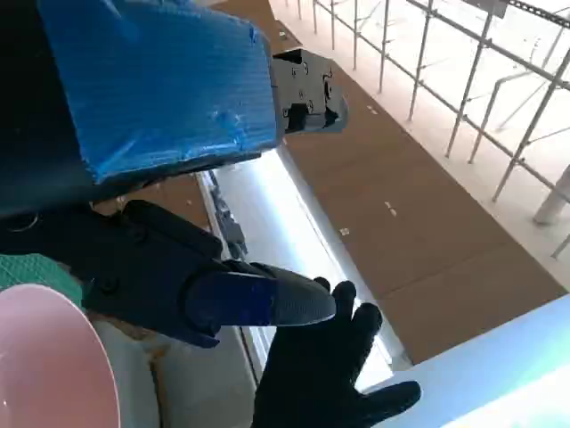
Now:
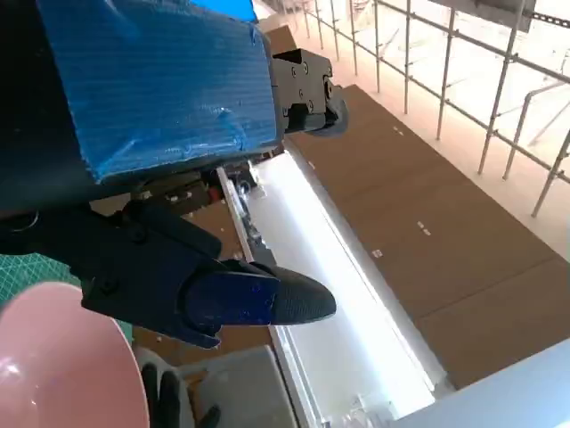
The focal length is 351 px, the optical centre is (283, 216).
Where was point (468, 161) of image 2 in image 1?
[437, 144]
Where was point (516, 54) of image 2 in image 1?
[490, 40]
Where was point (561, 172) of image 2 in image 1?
[522, 159]
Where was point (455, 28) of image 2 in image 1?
[434, 7]
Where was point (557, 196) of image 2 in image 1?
[516, 182]
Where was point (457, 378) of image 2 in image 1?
[413, 353]
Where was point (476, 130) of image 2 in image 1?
[446, 114]
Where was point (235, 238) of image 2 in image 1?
[203, 212]
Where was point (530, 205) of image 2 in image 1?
[491, 190]
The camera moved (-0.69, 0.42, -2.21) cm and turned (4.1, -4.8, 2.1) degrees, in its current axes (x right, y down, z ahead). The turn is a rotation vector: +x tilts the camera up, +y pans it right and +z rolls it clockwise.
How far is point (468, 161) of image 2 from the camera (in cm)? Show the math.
Same point in image 1: (437, 144)
Lens distortion: small
With the camera's turn undone = (437, 144) rotated by (-4.1, 4.8, -2.1) degrees = (469, 161)
Parallax in x = 469 - 468 = 1 px, too small to triangulate
Depth ≈ 283.5 cm
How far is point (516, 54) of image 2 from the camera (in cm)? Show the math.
Same point in image 1: (490, 40)
Lens distortion: small
With the camera's turn undone = (490, 40) rotated by (-4.1, 4.8, -2.1) degrees = (517, 54)
Parallax in x = 517 - 516 = 1 px, too small to triangulate
Depth ≈ 265.0 cm
